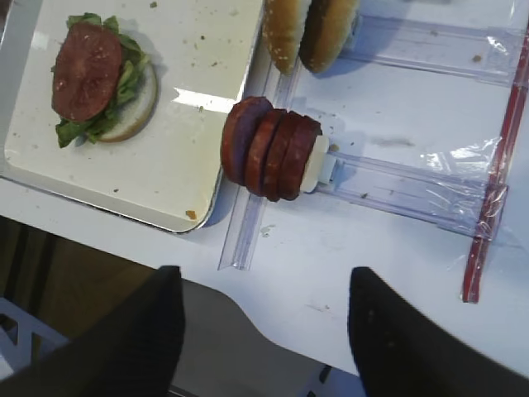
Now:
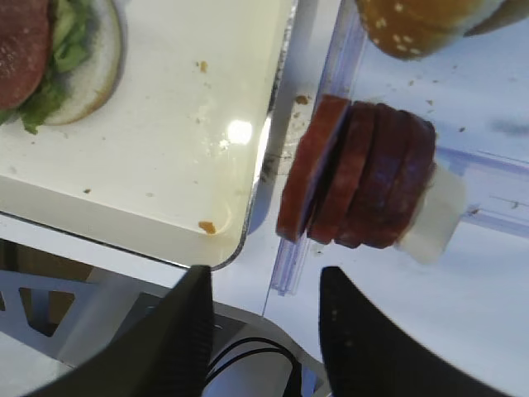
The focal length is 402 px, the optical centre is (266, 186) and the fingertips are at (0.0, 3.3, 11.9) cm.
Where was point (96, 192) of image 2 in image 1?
[121, 191]
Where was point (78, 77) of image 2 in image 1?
[127, 111]
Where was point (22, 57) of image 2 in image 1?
[100, 90]
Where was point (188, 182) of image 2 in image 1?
[182, 181]
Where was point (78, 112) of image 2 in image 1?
[122, 131]
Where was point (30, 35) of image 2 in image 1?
[107, 78]
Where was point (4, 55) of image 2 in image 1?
[89, 90]
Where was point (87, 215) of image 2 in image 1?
[112, 206]
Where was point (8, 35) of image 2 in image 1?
[95, 79]
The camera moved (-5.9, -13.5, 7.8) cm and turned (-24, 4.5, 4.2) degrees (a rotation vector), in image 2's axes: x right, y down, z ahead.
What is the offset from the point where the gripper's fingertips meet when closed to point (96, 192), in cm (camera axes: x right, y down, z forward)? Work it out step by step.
Match in image 1: (121, 191)
Lens distortion: small
Without the rotation = (121, 191) rotated by (24, -4.5, -4.2) degrees = (64, 24)
Shift in y = 24 - 192 = -168 px
Pixels from centre = 24 - 186 = -162 px
Depth = (focal length * move down - pixels from centre * move ahead) / shift = (402 * (-13.5) - (-162) * 7.8) / (-168) = (-5427 - (-1263.6)) / (-168) = -4163.4 / (-168) = 24.8 cm
Right of the camera = (x - centre x) * depth / focal length = (96 - 266) * 24.8 / 402 = -10.5 cm
Down from the camera = (y - centre y) * depth / focal length = (192 - 186) * 24.8 / 402 = 0.4 cm
From the fingertips = (right, down, depth) - fingertips = (-10.5, 0.4, 24.8) - (0.0, 3.3, 11.9) = (-10.5, -2.9, 12.9) cm
Is that point where the fingertips would close? no
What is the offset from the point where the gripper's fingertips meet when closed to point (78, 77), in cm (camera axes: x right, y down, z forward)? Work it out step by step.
Match in image 1: (127, 111)
Lens distortion: small
Without the rotation = (127, 111) rotated by (24, -4.5, -4.2) degrees = (46, -82)
Shift in y = -82 - 77 = -159 px
Pixels from centre = -82 - 186 = -268 px
Depth = (focal length * move down - pixels from centre * move ahead) / shift = (402 * (-13.5) - (-268) * 7.8) / (-159) = (-5427 - (-2090.4)) / (-159) = -3336.6 / (-159) = 21.0 cm
Right of the camera ≈ -9.7 cm
Down from the camera ≈ -5.6 cm
From the fingertips = (right, down, depth) - fingertips = (-9.7, -5.6, 21.0) - (0.0, 3.3, 11.9) = (-9.7, -8.9, 9.1) cm
Is that point where the fingertips would close? no
